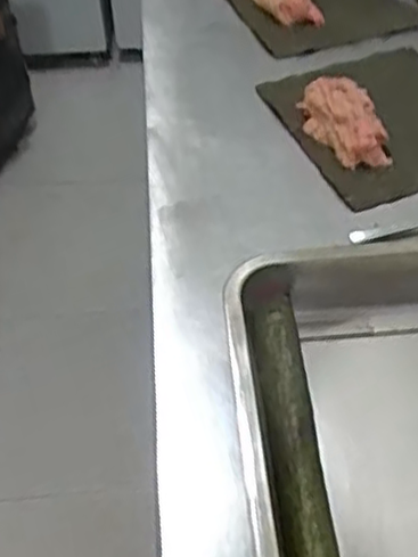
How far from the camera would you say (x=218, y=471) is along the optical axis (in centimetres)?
53.9

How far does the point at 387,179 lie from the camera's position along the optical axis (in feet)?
2.325

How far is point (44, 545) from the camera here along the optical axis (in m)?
1.332

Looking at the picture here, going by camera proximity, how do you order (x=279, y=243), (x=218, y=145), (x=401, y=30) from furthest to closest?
(x=401, y=30) → (x=218, y=145) → (x=279, y=243)

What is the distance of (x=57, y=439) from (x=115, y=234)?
0.394m

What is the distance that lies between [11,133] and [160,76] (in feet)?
3.516

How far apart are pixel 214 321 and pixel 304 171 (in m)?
0.174

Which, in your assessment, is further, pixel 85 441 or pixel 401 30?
pixel 85 441

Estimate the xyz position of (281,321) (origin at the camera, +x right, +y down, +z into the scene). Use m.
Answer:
(0.050, 0.030, 0.562)

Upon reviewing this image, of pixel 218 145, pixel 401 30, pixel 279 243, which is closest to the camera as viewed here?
pixel 279 243

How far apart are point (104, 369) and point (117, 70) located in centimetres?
98.9

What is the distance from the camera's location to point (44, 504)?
136.5 cm

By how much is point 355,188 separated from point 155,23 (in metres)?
0.292

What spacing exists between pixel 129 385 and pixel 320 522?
0.981 meters

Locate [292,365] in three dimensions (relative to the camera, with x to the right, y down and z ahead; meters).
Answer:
(0.056, 0.058, 0.549)

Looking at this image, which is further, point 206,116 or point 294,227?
point 206,116

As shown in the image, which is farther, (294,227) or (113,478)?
(113,478)

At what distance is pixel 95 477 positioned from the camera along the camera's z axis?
54.03 inches

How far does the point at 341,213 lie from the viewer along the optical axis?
67.2 cm

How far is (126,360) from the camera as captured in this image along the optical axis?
144.4 centimetres

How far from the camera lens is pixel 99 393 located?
1433mm

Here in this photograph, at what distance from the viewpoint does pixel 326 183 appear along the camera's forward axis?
70.4 cm

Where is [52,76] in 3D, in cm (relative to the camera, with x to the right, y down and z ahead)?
(-38.7, -50.4, 208.6)
